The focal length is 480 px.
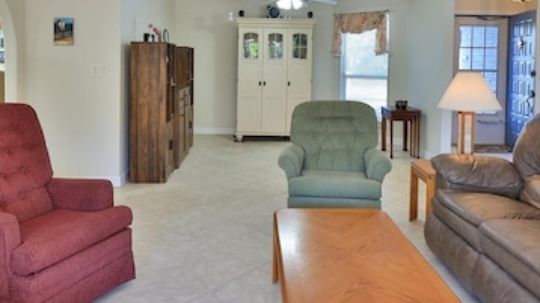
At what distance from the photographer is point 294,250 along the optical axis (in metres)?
2.16

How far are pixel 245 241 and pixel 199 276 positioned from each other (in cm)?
58

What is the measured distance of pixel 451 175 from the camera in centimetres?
297

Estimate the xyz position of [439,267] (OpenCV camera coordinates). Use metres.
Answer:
(1.03, 0.70, 3.00)

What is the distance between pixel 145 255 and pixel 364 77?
5168 mm

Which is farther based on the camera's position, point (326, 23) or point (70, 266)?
point (326, 23)

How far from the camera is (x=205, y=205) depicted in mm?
4175

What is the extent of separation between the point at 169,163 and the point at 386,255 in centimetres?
345

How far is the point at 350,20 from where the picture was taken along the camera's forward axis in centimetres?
705

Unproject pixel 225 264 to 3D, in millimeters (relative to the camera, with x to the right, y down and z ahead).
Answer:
(-270, 678, 2993)

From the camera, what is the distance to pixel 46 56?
454cm

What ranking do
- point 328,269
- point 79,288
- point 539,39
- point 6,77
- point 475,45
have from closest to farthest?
1. point 328,269
2. point 79,288
3. point 539,39
4. point 6,77
5. point 475,45

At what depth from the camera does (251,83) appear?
7.32 meters

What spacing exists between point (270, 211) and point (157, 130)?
1579 mm

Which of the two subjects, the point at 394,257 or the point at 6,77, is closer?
the point at 394,257

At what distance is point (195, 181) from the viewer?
4974mm

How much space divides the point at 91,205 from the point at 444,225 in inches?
81.6

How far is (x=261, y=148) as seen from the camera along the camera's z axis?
6869mm

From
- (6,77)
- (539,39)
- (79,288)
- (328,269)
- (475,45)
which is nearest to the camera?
(328,269)

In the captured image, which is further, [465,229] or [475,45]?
[475,45]

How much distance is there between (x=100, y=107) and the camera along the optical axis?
465cm

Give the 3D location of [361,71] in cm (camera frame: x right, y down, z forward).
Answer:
(143, -126, 741)

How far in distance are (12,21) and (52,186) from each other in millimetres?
2318
